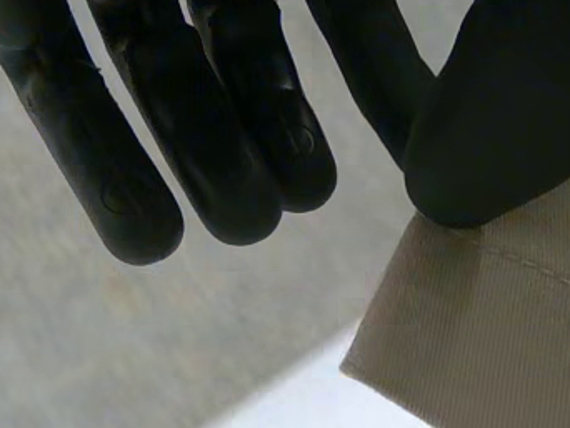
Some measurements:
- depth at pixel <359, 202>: 0.65 m.
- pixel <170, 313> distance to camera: 0.62 m.
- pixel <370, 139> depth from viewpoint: 0.64 m.
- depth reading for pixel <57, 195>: 0.59 m.
